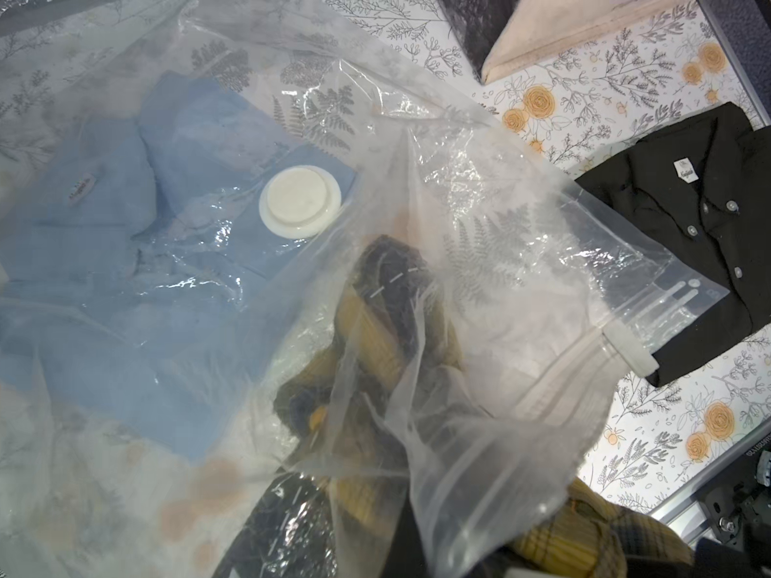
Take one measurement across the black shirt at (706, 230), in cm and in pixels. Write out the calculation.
True span ≈ 24.6 cm
Edge pixels: (668, 126), (745, 337)
Span in the image = √((745 - 668)² + (337 - 126)²) = 225 px
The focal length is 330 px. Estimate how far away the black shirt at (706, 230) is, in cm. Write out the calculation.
Distance from the camera = focal length × true span / span in the image = 330 × 24.6 / 225 = 36.1 cm
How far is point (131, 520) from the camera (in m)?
0.288
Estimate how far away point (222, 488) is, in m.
0.300
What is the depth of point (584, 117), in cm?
39.7
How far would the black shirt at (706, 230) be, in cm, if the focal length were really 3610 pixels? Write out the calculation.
Distance from the camera = focal length × true span / span in the image = 3610 × 24.6 / 225 = 394.7 cm
